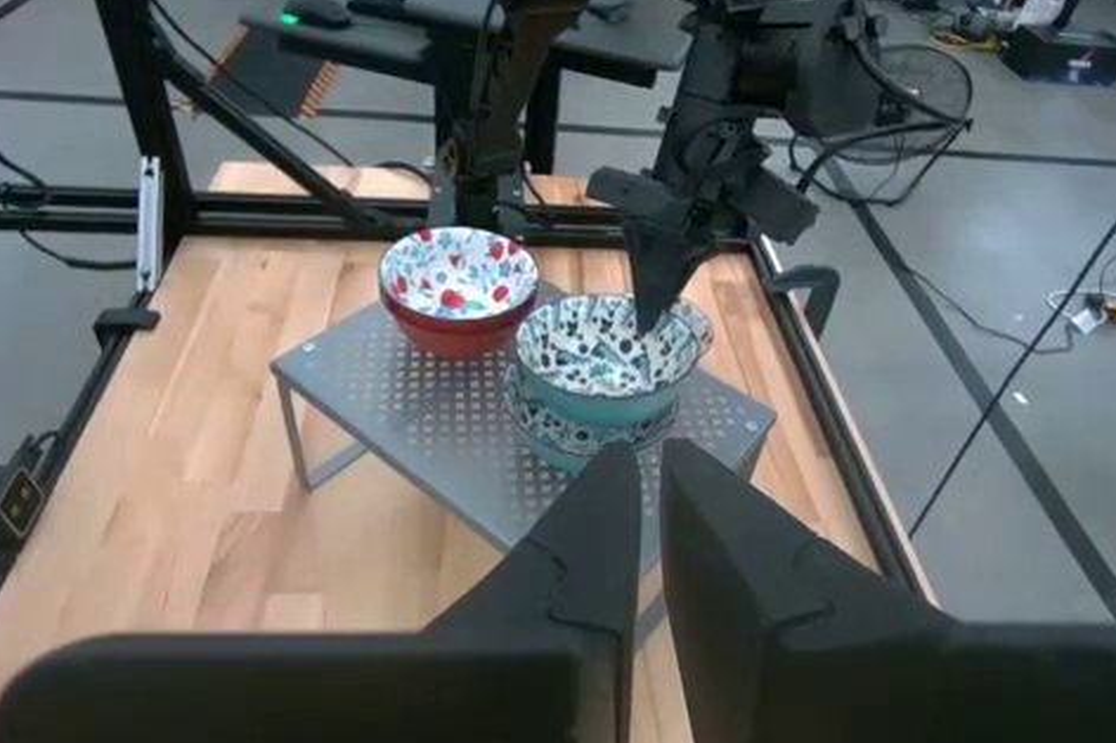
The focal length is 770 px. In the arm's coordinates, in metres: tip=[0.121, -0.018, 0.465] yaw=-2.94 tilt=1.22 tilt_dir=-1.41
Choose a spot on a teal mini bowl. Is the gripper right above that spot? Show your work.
Teal mini bowl: pixel (604, 372)
Going straight down, the gripper lands: below the picture
Gap right in the picture ≈ 0.032 m
Gap up in the picture ≈ 0.293 m
Picture right, in the arm's axes = (cos(yaw), sin(yaw)) = (cos(-2.94), sin(-2.94)) = (-0.980, -0.200)
Picture up, in the arm's axes = (-sin(yaw), cos(yaw)) = (0.200, -0.980)
Move = gap right × picture right + gap up × picture up = 0.032 × (-0.980, -0.200) + 0.293 × (0.200, -0.980) = (0.027, -0.294) m
Goal = tip + move = (0.121, -0.018) + (0.027, -0.294) = (0.148, -0.312) m
Distance to move = √(0.027² + (-0.294)²) = 0.295 m
Lined up (within 0.02 m)? 0.295 ≥ 0.02, so no
